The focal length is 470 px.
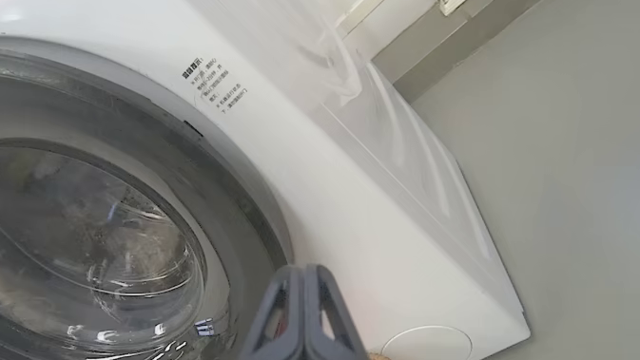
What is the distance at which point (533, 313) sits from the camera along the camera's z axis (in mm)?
538

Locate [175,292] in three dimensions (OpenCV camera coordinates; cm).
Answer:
(-15.6, 12.3, 48.9)

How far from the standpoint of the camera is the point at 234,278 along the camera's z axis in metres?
0.412

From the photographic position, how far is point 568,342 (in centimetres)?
49.0

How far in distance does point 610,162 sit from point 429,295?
32.7cm

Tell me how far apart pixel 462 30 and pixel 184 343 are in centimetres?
79.8

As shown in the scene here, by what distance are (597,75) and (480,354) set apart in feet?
1.557

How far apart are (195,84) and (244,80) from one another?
38mm

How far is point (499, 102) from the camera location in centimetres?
85.2

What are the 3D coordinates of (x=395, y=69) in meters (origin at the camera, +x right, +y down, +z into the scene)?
(0.161, -0.232, 1.012)

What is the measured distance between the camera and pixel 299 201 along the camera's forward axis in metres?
0.403

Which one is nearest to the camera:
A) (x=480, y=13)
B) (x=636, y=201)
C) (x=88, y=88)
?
(x=88, y=88)

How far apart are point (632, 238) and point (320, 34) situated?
1.358 ft

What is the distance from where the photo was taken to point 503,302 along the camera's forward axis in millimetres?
482

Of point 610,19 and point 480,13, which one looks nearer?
point 610,19

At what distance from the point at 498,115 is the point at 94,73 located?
0.692 meters

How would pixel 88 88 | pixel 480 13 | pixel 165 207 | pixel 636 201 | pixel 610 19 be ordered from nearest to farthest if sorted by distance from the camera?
1. pixel 88 88
2. pixel 165 207
3. pixel 636 201
4. pixel 610 19
5. pixel 480 13

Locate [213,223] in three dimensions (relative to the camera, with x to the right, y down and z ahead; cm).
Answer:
(-8.7, 3.7, 37.6)

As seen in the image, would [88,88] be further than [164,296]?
No

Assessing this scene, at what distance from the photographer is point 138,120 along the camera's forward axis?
319 millimetres

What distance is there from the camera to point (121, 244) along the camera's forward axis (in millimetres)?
473

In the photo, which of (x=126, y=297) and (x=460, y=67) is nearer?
(x=126, y=297)

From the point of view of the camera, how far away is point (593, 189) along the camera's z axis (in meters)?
0.600
